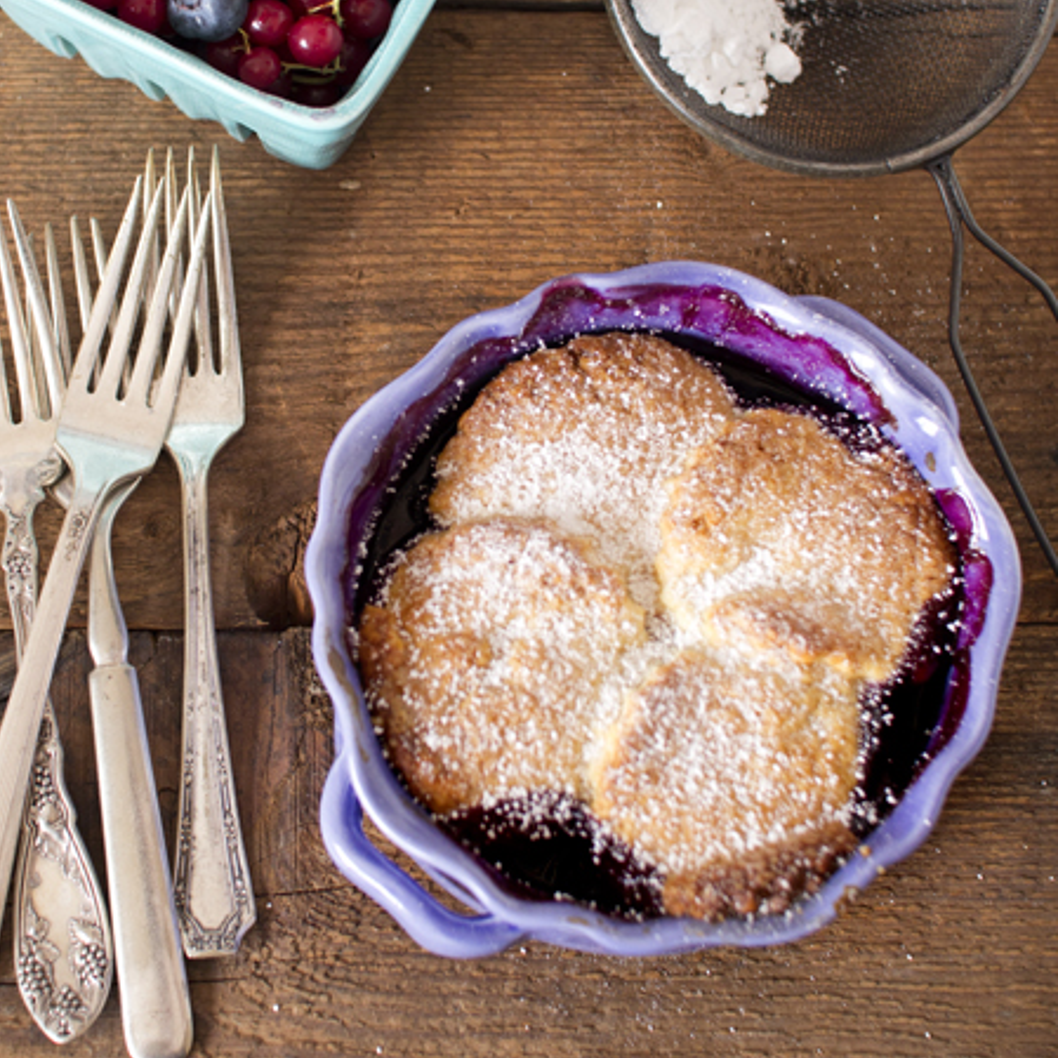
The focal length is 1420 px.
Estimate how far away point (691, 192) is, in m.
0.343
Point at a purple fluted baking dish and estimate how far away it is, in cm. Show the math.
Position in the image: (759, 342)
Edge pixels: (349, 873), (901, 349)
Span in pixels = sqrt((901 - 349)^2 + (873 - 349)^2) = 761 px
Actual span ≈ 15.2 cm
Depth = focal length * actual span / span in pixels = 1420 * 15.2 / 761 = 28.4 cm
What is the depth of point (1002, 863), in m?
0.310
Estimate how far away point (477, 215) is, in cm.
33.9
